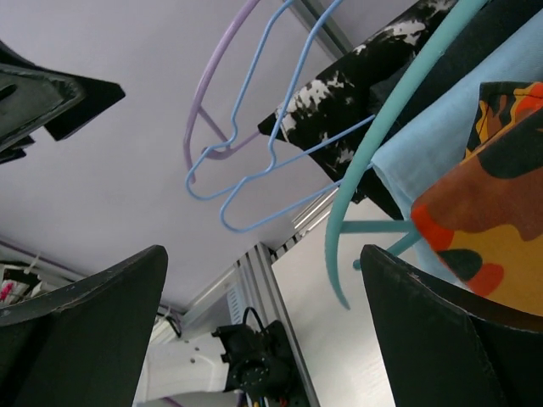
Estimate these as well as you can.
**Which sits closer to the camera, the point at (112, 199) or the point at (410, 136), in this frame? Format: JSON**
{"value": "point at (410, 136)"}

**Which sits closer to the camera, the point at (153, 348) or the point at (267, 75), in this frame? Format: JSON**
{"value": "point at (153, 348)"}

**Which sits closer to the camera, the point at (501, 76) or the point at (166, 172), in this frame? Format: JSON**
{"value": "point at (501, 76)"}

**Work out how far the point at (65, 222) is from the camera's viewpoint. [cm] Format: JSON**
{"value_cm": 63.5}

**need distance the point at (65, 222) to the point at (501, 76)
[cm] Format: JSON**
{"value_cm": 70.1}

